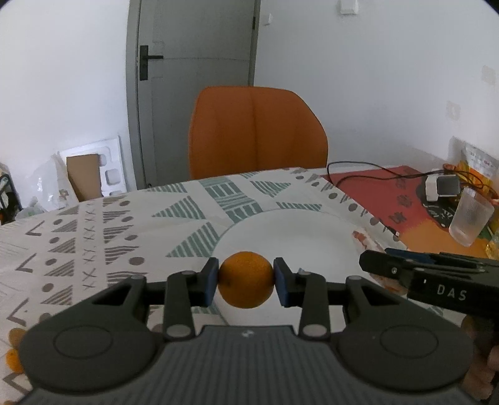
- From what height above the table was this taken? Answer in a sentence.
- The camera is at 19.7 centimetres.
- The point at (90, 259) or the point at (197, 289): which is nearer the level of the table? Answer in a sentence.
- It's the point at (90, 259).
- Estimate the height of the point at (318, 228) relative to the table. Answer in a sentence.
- Its height is 2.7 centimetres.
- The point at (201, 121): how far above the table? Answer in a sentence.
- It's 6.4 centimetres up.
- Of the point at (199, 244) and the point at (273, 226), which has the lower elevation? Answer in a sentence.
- The point at (199, 244) is lower.
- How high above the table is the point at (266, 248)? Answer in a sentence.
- Its height is 1.7 centimetres.
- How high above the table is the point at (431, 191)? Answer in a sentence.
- Its height is 2.8 centimetres.
